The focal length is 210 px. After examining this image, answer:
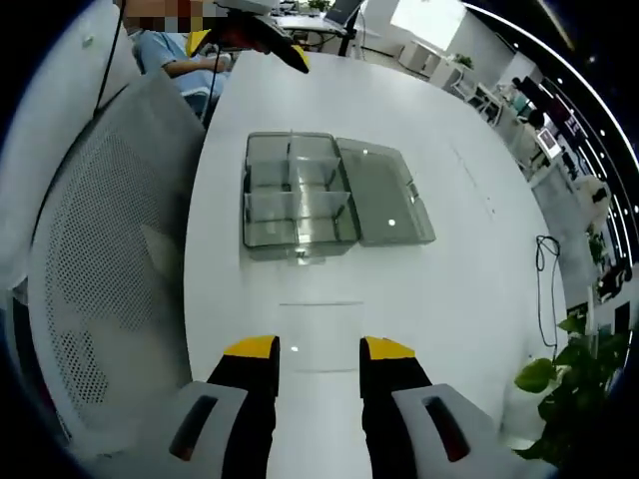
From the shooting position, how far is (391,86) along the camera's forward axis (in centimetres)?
52.2

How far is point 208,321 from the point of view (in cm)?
19.0

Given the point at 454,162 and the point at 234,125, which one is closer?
the point at 234,125

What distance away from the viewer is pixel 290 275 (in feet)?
0.753

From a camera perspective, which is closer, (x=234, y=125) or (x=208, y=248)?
(x=208, y=248)

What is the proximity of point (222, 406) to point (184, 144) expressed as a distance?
34.3cm

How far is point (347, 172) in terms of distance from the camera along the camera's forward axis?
0.885 ft

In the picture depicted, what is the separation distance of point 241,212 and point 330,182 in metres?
0.125

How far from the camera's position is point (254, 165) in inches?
8.68

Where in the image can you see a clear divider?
(321, 319)

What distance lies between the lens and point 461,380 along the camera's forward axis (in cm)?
21.3

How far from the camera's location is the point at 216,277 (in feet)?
0.689

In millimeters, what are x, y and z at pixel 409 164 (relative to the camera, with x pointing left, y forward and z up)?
(-169, 353, 151)

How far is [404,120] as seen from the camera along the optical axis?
0.427m

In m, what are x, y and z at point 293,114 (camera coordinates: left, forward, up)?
(0.052, 0.344, 0.246)

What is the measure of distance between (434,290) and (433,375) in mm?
121

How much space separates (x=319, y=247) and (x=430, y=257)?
18.0cm

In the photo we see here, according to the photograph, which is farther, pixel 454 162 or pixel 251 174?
pixel 454 162
